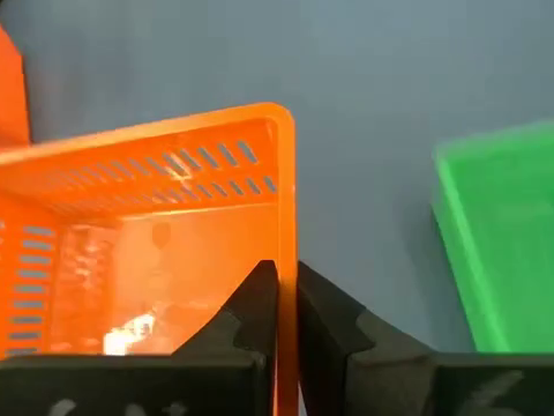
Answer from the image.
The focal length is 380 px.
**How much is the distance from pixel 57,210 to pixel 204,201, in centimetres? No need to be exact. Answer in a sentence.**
Pixel 57,210 and pixel 204,201 are 8 cm apart.

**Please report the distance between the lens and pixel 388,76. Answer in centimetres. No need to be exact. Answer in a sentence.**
The range from the camera to pixel 388,76 is 26 cm.

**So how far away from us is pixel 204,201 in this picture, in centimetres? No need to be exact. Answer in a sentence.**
The range from the camera to pixel 204,201 is 17 cm.

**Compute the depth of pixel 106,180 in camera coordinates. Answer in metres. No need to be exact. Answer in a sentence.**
The distance from the camera to pixel 106,180 is 0.15 m.

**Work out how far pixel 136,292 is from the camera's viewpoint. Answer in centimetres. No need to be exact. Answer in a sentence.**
Along the camera's viewing axis, pixel 136,292 is 17 cm out.

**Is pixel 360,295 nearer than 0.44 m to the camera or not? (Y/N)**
Y

